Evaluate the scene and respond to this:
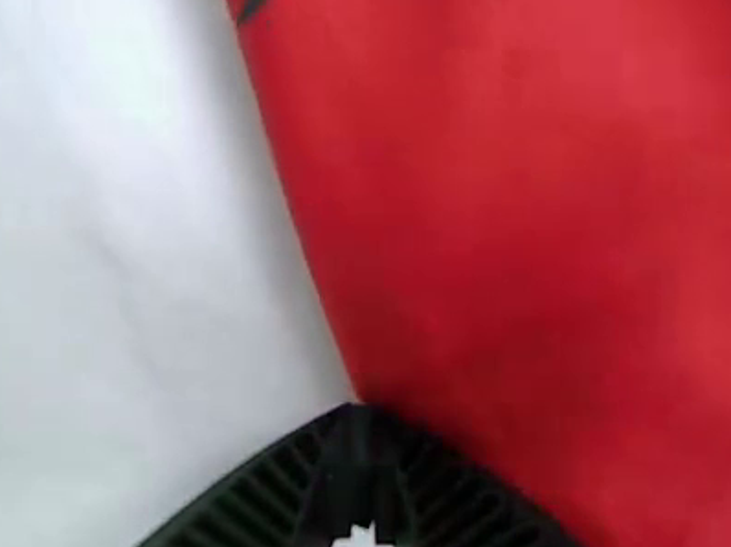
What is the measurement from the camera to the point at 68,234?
129 mm

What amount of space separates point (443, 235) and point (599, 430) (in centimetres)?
3.9

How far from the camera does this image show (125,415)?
0.437ft

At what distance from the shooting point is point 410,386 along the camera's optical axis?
12.7 centimetres

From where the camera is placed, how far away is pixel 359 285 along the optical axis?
12.5cm

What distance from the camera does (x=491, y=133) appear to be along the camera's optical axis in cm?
12.0

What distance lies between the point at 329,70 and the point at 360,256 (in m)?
0.027

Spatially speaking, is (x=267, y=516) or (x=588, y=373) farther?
(x=588, y=373)

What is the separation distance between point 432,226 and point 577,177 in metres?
0.022

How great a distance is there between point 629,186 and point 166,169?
0.225 ft

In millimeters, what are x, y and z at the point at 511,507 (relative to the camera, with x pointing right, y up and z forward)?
(18, -30, 103)

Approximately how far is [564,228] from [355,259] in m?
0.031

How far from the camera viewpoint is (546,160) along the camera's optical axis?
0.120m

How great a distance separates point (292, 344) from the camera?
13.0cm

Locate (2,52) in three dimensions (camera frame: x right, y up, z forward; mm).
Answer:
(-53, 32, 126)

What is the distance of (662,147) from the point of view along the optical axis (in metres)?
0.119

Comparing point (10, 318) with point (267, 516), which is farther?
point (10, 318)

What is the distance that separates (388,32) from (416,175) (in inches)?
0.79

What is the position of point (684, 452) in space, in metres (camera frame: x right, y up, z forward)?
(0.049, -0.028, 0.125)

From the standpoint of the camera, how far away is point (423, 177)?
12.1 cm
